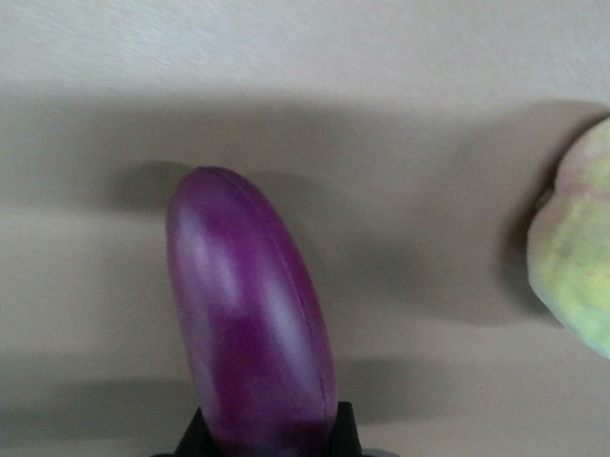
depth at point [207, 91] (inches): 5.1
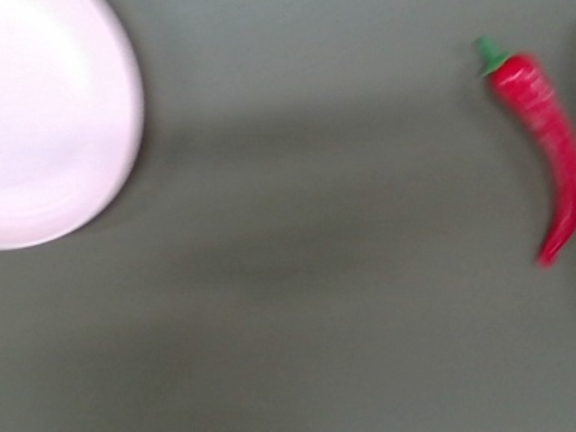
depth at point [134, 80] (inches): 14.3
